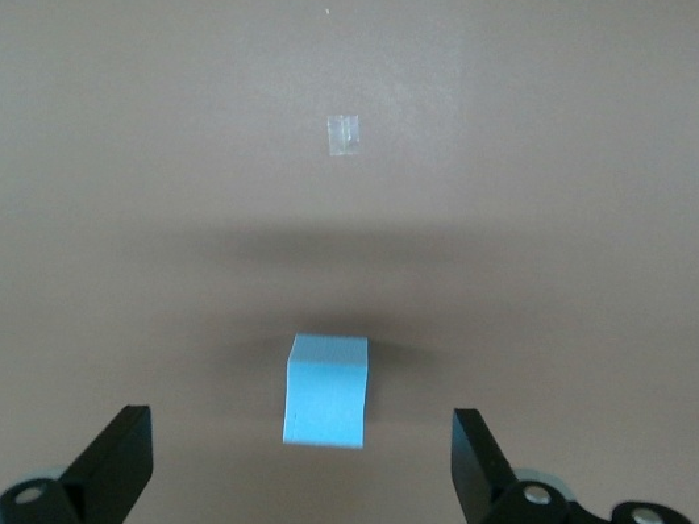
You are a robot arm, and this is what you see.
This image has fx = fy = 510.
How far does the hand need to go straight ahead to be even with the blue block at [327, 365] (metres)? Leave out the unit.
0.188
Follow the gripper's pointing line: does it get within 0.032m of the blue block at [327, 365]? Yes or no?
No
